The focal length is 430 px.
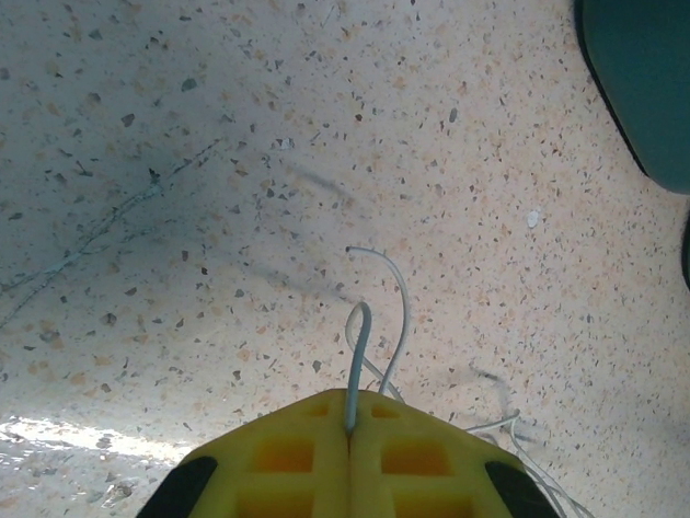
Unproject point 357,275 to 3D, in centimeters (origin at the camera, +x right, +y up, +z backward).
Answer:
(0.4, -0.6, -15.0)

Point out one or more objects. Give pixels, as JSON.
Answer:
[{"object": "cable", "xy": [357, 344]}]

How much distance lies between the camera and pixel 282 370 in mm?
142

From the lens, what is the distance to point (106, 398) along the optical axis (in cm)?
11.7

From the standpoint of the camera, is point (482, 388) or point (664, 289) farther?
point (664, 289)

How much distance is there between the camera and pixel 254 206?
0.130 m

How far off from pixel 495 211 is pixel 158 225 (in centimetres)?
13.0

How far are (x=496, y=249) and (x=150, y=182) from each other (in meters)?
0.136

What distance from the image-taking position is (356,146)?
0.469 ft

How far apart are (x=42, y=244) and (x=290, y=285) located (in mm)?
68

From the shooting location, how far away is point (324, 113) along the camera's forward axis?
0.445 feet

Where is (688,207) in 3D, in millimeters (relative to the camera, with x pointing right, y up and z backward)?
(206, 31, -253)

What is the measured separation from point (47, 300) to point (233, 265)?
4.8 centimetres

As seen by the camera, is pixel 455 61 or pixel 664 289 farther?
pixel 664 289

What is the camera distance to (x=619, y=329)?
0.237m

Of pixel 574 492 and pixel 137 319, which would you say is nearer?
pixel 137 319

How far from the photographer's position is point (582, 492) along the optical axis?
0.799ft

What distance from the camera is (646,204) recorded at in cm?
23.2
